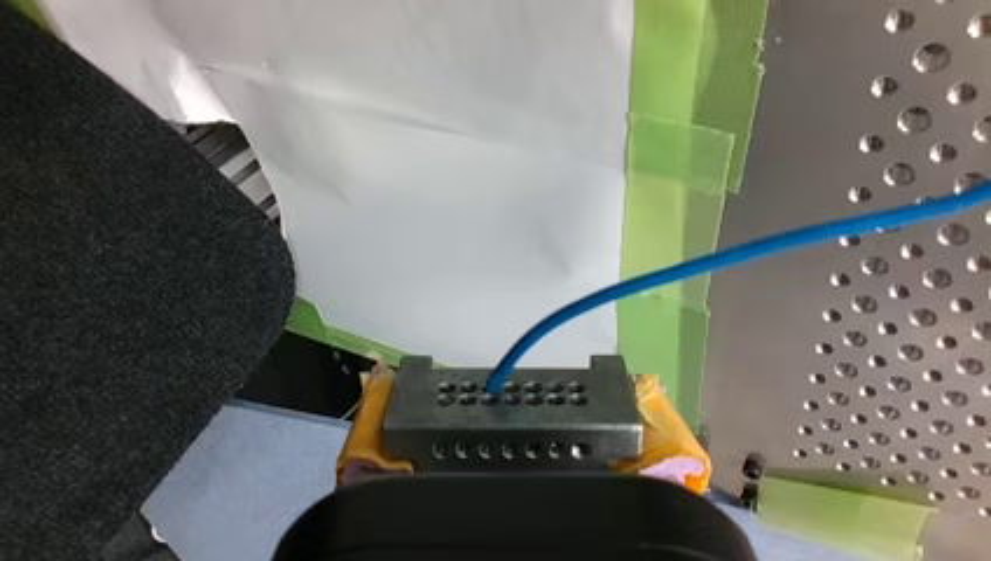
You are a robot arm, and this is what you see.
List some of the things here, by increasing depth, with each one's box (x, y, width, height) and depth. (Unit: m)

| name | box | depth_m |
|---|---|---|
| perforated metal plate | [706, 0, 285, 559] | 0.290 |
| dark gray fabric | [0, 2, 294, 559] | 0.417 |

